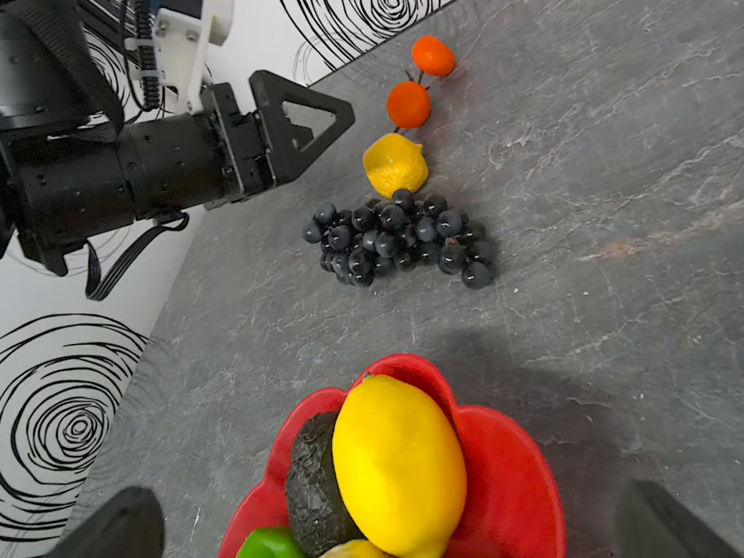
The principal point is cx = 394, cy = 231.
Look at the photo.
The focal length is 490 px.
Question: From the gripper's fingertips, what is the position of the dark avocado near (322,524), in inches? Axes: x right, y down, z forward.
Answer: (-1.5, 4.1, 7.0)

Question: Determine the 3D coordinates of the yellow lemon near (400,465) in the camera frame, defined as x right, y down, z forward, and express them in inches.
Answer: (0.2, 4.3, 9.4)

